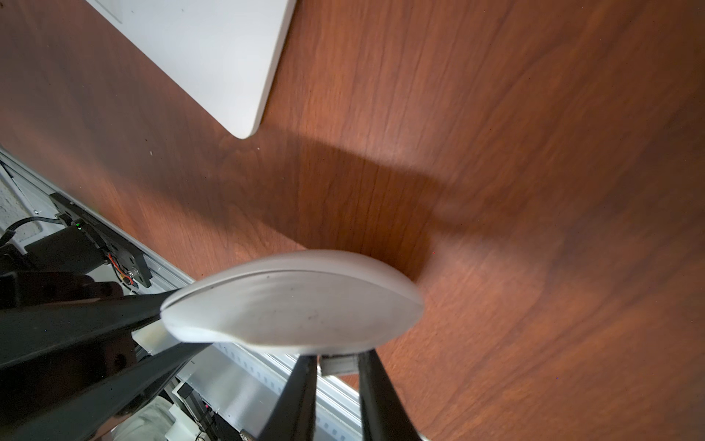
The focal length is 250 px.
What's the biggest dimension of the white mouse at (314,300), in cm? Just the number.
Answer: 10.4
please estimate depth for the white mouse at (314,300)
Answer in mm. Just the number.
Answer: 87
